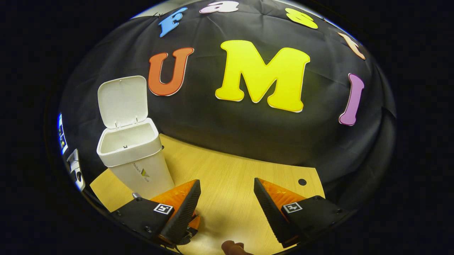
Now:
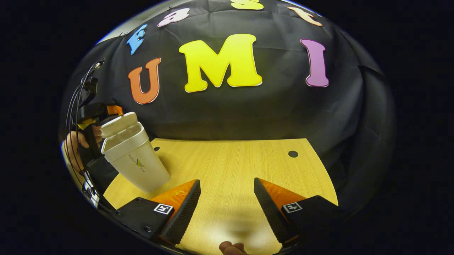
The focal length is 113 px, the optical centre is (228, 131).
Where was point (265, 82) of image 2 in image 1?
[304, 111]
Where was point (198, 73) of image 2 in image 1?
[236, 79]
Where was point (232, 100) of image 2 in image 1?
[265, 119]
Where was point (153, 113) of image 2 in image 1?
[167, 108]
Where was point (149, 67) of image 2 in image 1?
[176, 56]
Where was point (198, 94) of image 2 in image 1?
[229, 103]
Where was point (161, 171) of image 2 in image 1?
[167, 181]
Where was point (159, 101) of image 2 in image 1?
[178, 96]
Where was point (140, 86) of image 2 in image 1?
[160, 74]
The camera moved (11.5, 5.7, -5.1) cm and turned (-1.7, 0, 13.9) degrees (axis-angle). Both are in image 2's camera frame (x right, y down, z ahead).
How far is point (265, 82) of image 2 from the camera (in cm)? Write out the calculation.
Match in image 1: (304, 111)
Lens distortion: too large to triangulate
Estimated depth ≈ 42.8 cm
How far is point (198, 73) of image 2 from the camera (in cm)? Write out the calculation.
Match in image 1: (236, 79)
Lens distortion: too large to triangulate
Estimated depth ≈ 45.2 cm
